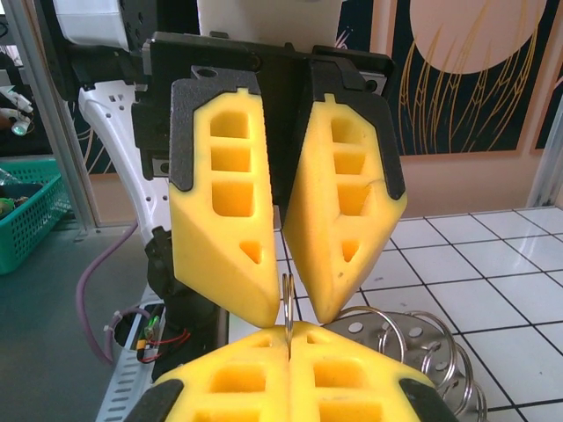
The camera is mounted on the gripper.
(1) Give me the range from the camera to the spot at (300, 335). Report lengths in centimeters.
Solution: The spot at (300, 335) has a depth from the camera of 8.1cm.
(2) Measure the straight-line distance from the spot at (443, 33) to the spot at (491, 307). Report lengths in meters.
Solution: Measured in 3D, the distance from the spot at (443, 33) to the spot at (491, 307) is 0.494m.
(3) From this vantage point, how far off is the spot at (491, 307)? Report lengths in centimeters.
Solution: Relative to the camera, the spot at (491, 307) sits at a depth of 48.4cm.
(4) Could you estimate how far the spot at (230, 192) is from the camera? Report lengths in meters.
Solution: The camera sees the spot at (230, 192) at a depth of 0.091m.
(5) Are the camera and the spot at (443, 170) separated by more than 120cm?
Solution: nope
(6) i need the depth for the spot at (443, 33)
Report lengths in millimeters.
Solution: The spot at (443, 33) appears at a camera distance of 642mm.
